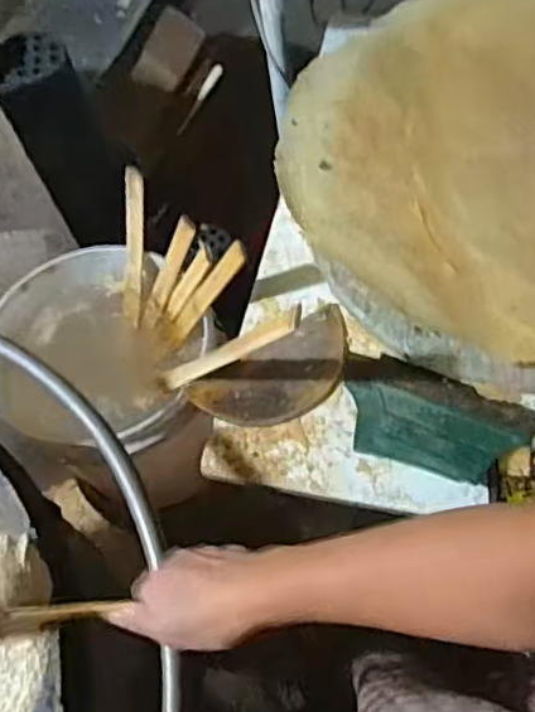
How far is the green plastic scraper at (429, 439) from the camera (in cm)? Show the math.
Edges: (346, 390), (528, 443)
Physical size ≈ 21.1 cm
Size in the image = √((528 − 346)² + (443 − 390)²) = 190 px
Focal length ≈ 710 px
Depth = focal length × physical size / size in the image = 710 × 21.1 / 190 = 78.8 cm
